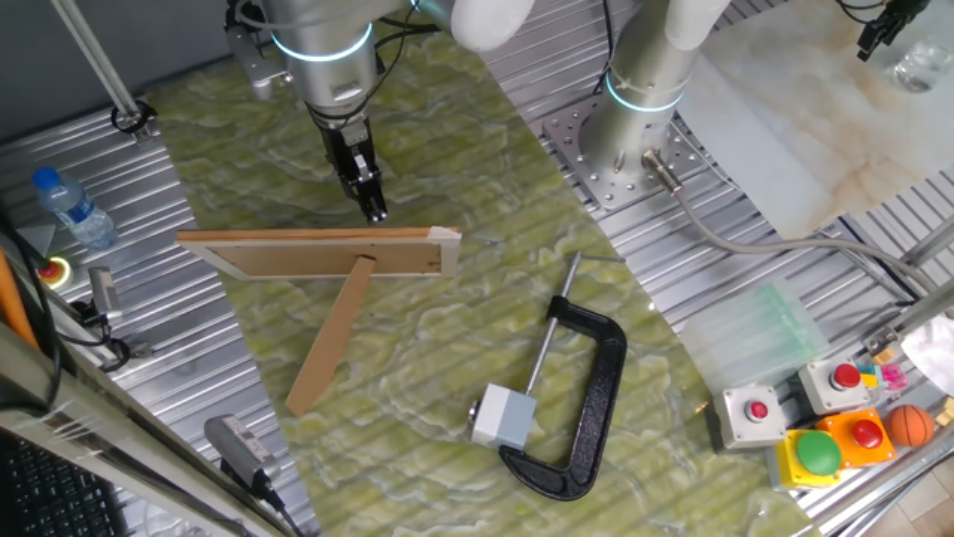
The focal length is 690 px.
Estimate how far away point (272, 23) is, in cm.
66.2
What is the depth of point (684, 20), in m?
0.907
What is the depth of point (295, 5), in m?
0.617
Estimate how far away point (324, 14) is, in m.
0.629
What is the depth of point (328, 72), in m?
0.694
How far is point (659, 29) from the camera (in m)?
0.944
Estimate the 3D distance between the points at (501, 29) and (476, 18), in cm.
3.8
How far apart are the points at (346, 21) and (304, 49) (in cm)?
5.1
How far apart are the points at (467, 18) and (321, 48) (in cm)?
15.0
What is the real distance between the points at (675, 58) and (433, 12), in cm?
47.9
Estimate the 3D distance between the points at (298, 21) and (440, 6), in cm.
13.2
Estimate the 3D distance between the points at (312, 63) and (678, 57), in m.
0.550
